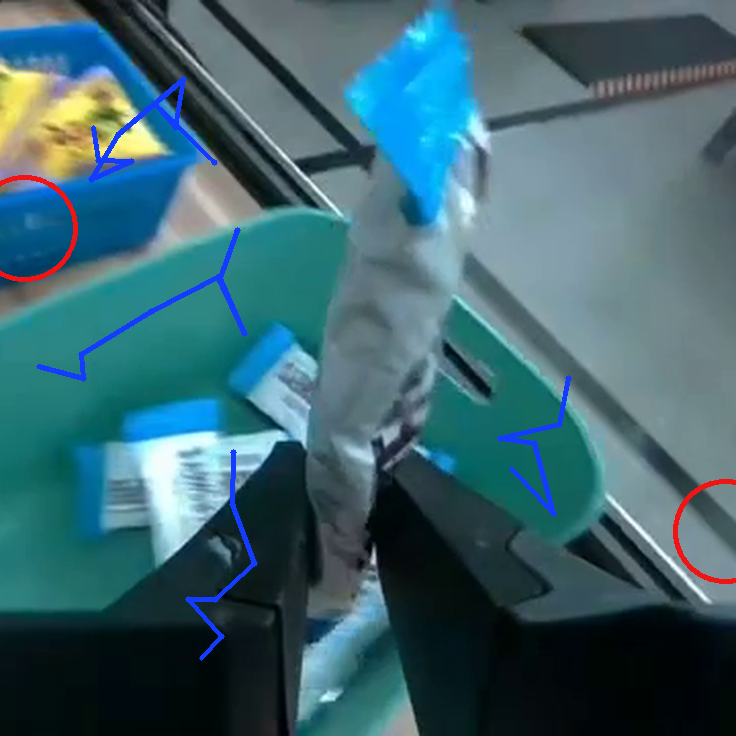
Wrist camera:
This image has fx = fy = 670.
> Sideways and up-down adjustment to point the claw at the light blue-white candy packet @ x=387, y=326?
right by 0.000m / up by 0.034m
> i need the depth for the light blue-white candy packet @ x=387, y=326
0.074m
